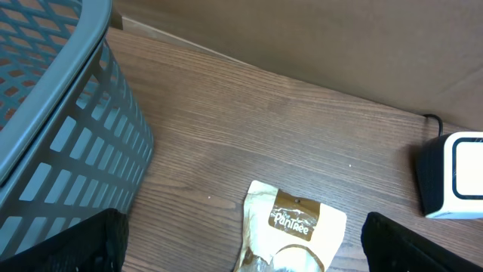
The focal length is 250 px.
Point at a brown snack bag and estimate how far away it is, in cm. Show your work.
Location: (294, 227)
Edge pixels: (243, 225), (342, 240)
Span in pixels = √((342 − 243)² + (240 − 225)²) = 100 px
Physical span ≈ 14.8 cm
Distance = focal length × physical span / span in pixels = 250 × 14.8 / 100 = 37.0 cm
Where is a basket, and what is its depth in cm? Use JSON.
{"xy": [76, 135], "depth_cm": 18.7}
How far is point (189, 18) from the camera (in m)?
0.48
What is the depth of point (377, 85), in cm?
43.1
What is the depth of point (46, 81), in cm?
14.2
